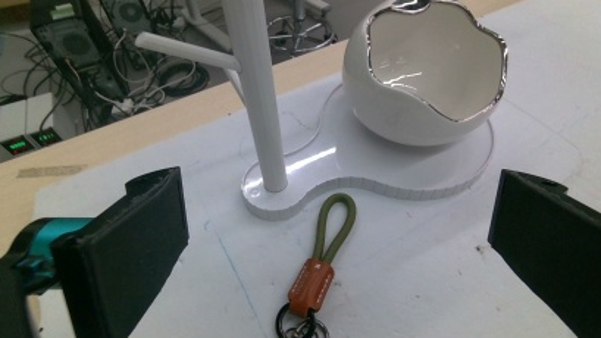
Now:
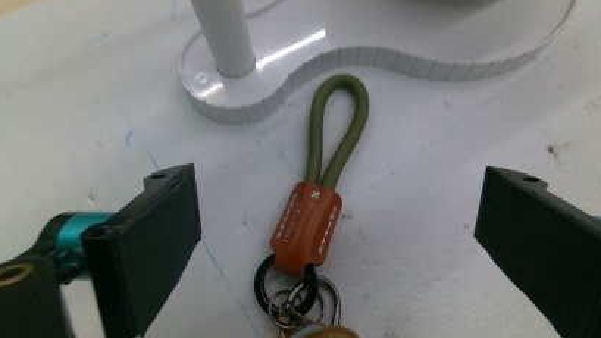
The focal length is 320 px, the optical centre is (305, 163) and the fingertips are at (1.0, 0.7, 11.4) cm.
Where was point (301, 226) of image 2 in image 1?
[308, 285]
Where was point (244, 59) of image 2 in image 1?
[281, 181]
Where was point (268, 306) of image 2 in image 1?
[283, 337]
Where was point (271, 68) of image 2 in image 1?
[296, 187]
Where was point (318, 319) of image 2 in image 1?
out of view
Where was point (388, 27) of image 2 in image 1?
[370, 165]
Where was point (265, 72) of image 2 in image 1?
[292, 190]
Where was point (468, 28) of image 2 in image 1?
[420, 168]
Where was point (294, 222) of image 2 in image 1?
[303, 282]
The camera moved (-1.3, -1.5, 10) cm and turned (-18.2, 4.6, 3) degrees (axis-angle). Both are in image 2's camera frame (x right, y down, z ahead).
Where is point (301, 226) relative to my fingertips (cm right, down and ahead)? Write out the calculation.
Match in image 1: (308, 285)
Lens distortion: small
Without the rotation = (308, 285) rotated by (18.2, -4.6, -3) degrees = (286, 178)
Parallax in y = 178 - 226 = -48 px
Pixels from centre = 178 - 163 = 15 px
Depth = (focal length * move down - pixels from centre * move ahead) / parallax = (320 * (-1.5) - 15 * 10) / (-48) = (-480 - 150) / (-48) = -630 / (-48) = 13.1 cm
Right of the camera = (x - centre x) * depth / focal length = (301 - 305) * 13.1 / 320 = -0.2 cm
Down from the camera = (y - centre y) * depth / focal length = (226 - 163) * 13.1 / 320 = 2.6 cm
Offset = (right, down, depth) - fingertips = (-0.2, 2.6, 13.1) - (1.0, 0.7, 11.4) = (-1.2, 1.9, 1.7) cm
If I closed now, would that point be between the fingertips? no
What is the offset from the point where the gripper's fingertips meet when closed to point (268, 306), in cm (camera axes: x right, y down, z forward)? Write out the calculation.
Match in image 1: (283, 337)
Lens distortion: small
Without the rotation = (283, 337) rotated by (18.2, -4.6, -3) degrees = (266, 224)
Parallax in y = 224 - 306 = -82 px
Pixels from centre = 224 - 163 = 61 px
Depth = (focal length * move down - pixels from centre * move ahead) / parallax = (320 * (-1.5) - 61 * 10) / (-82) = (-480 - 610) / (-82) = -1090 / (-82) = 13.3 cm
Right of the camera = (x - centre x) * depth / focal length = (268 - 305) * 13.3 / 320 = -1.5 cm
Down from the camera = (y - centre y) * depth / focal length = (306 - 163) * 13.3 / 320 = 5.9 cm
Offset = (right, down, depth) - fingertips = (-1.5, 5.9, 13.3) - (1.0, 0.7, 11.4) = (-2.5, 5.2, 1.9) cm
If I closed now, would that point be between the fingertips? no
